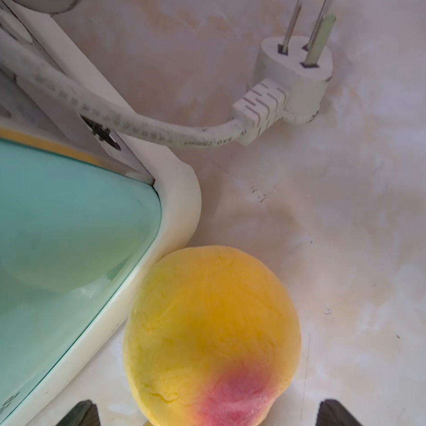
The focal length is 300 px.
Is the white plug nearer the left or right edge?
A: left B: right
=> B
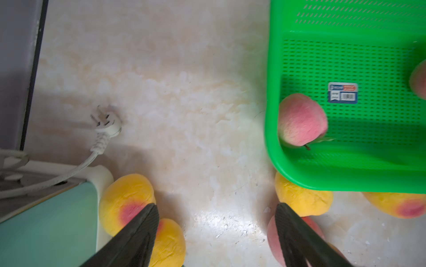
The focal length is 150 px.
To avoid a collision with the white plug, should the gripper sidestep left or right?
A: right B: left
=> A
